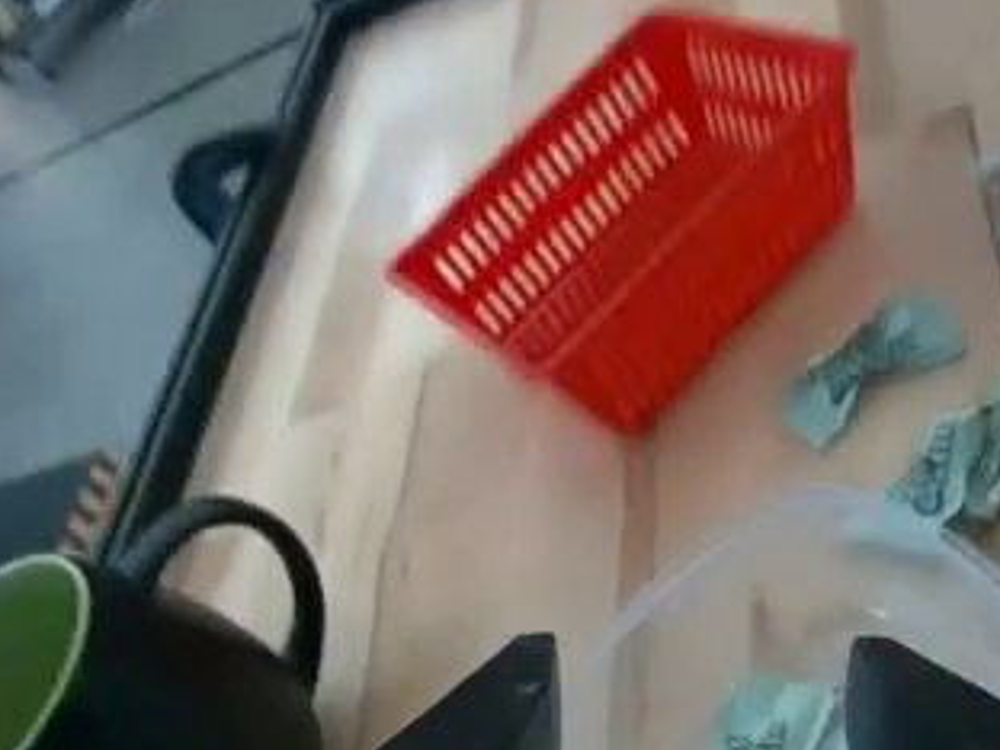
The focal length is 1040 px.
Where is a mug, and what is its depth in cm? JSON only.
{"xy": [94, 745], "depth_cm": 26.0}
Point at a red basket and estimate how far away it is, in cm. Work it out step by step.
Position in the image: (620, 238)
Opposite edges: (507, 358), (805, 40)
Apparent size = √((805 − 507)² + (358 − 40)²) = 436 px
Actual size ≈ 16.1 cm
Distance from the camera = focal length × actual size ÷ apparent size = 1040 × 16.1 ÷ 436 = 38.4 cm
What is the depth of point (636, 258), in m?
0.408
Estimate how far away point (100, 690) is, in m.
0.264
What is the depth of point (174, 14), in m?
3.482
